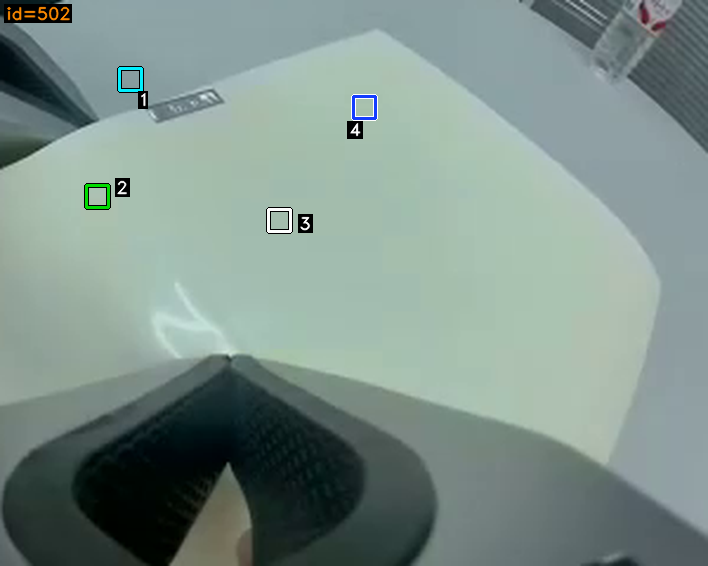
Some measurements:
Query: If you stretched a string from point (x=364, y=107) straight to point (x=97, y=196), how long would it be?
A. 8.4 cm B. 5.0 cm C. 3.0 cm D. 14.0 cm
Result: D.
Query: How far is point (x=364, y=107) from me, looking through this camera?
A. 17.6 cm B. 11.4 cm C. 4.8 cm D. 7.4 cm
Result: A.
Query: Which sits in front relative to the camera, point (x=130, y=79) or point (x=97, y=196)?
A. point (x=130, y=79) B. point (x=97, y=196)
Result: B.
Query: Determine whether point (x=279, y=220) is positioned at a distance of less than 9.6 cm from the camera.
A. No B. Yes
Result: A.
